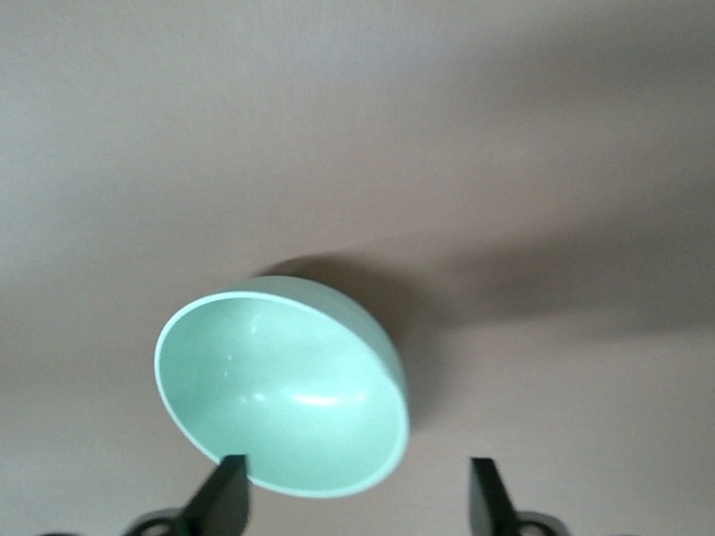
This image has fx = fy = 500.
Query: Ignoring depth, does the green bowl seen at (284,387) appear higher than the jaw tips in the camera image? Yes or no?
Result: Yes
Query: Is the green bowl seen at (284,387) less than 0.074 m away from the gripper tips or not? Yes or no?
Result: No
